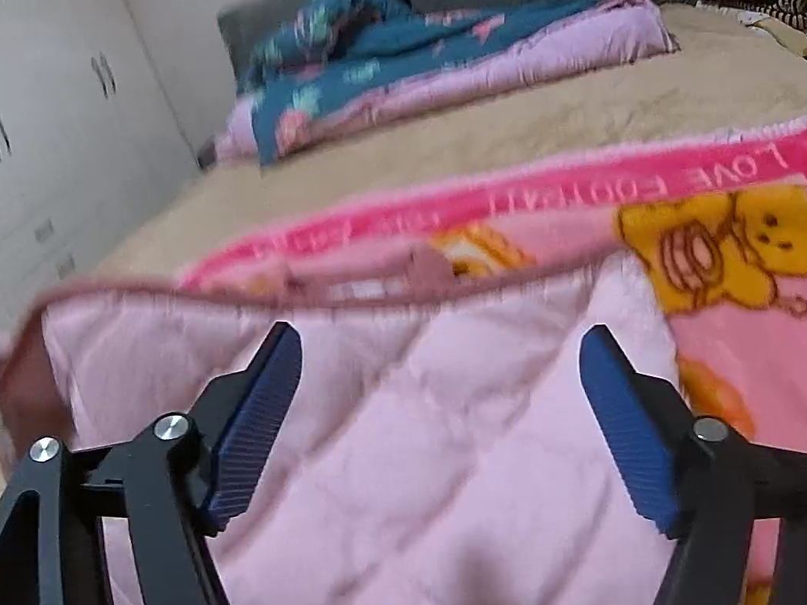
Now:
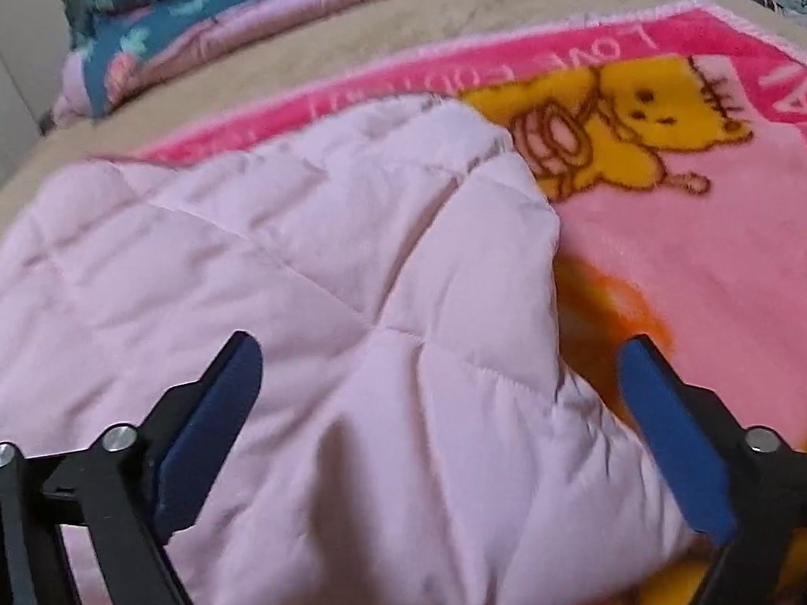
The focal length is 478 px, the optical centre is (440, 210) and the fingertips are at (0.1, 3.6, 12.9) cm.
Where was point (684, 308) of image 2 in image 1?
[770, 409]
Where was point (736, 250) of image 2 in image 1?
out of view
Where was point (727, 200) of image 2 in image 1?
out of view
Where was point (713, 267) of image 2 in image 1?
[799, 380]
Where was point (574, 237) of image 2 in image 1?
[700, 346]
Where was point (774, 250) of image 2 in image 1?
out of view
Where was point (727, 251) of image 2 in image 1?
out of view
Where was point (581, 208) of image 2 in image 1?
[708, 321]
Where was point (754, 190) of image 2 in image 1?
out of view
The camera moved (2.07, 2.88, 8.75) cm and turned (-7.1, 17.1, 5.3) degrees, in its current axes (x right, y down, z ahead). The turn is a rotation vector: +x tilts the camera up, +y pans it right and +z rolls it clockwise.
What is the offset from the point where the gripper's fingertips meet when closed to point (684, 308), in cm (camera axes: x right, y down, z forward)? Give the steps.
In image 1: (770, 409)
Lens distortion: too large to triangulate
Depth ~ 20.4 cm
Right of the camera ~ 11.7 cm
Down from the camera ~ 4.7 cm
From the fingertips = (right, down, depth) - fingertips = (11.7, 4.7, 20.4) - (0.1, 3.6, 12.9) = (11.6, 1.1, 7.5) cm
Between the fingers? no
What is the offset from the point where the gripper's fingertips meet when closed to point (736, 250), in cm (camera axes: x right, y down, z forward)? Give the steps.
In image 1: out of view, so can't triangulate
Depth ~ 21.9 cm
Right of the camera ~ 15.8 cm
Down from the camera ~ 2.1 cm
From the fingertips = (right, down, depth) - fingertips = (15.8, 2.1, 21.9) - (0.1, 3.6, 12.9) = (15.7, -1.5, 9.0) cm
Between the fingers? no
